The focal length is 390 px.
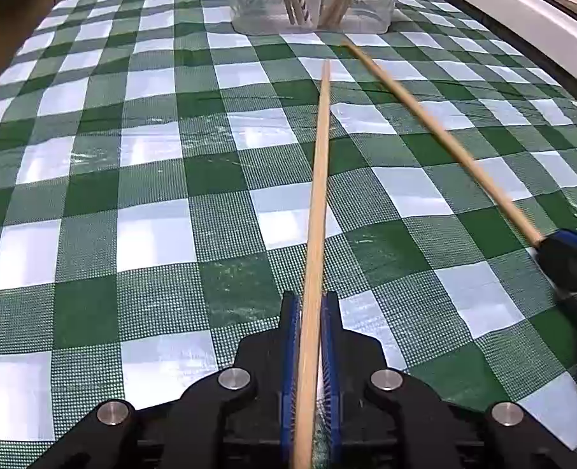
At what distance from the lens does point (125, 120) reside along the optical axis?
0.640ft

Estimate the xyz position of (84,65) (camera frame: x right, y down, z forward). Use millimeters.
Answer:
(-149, -117, 236)

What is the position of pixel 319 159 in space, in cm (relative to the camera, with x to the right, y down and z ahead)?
(1.4, -3.5, 18.1)

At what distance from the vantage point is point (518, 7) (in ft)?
1.01

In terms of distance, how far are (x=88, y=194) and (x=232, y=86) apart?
11.0cm

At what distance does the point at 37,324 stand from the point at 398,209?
0.15 metres

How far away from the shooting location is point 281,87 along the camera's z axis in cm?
22.5

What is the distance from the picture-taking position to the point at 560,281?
0.422 ft

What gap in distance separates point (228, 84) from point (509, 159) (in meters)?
0.17

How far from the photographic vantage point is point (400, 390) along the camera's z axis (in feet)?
0.25

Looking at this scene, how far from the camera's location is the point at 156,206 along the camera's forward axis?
15.9 cm

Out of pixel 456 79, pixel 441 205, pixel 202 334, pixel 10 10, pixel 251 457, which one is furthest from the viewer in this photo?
pixel 10 10

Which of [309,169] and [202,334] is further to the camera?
[309,169]

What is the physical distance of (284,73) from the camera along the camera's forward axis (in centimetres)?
23.7

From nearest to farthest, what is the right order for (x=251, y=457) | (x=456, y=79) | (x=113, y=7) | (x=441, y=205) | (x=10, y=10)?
(x=251, y=457) → (x=441, y=205) → (x=456, y=79) → (x=113, y=7) → (x=10, y=10)

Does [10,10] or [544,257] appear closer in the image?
[544,257]

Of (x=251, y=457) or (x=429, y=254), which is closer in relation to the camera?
(x=251, y=457)

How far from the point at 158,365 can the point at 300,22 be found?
0.28 metres

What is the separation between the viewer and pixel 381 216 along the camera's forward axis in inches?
6.39

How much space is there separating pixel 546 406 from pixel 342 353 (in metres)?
0.09

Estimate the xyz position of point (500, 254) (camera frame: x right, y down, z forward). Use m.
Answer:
(0.092, 0.010, 0.154)

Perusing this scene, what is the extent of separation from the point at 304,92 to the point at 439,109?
87 mm

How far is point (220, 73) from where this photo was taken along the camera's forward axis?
0.761 feet
